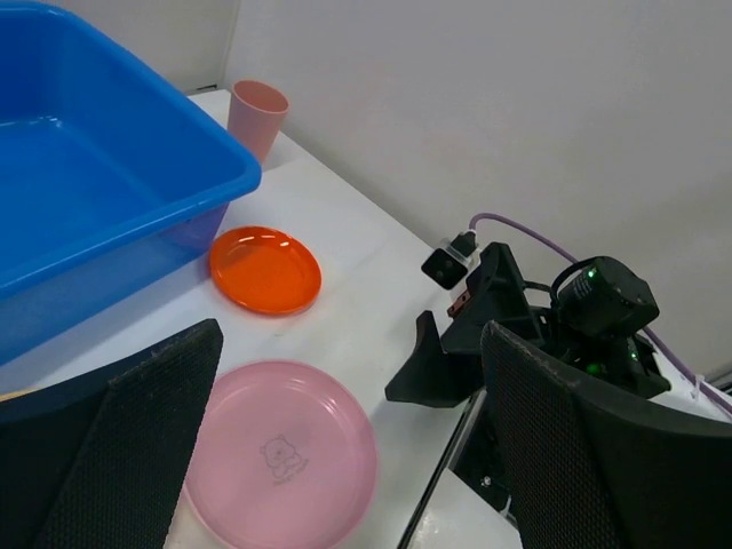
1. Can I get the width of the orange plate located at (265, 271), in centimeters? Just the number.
15
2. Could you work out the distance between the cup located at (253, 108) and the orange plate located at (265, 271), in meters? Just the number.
0.24
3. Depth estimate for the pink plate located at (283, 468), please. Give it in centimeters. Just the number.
45
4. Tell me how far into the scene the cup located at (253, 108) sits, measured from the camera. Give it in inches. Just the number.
25
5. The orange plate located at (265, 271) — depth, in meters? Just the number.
0.61
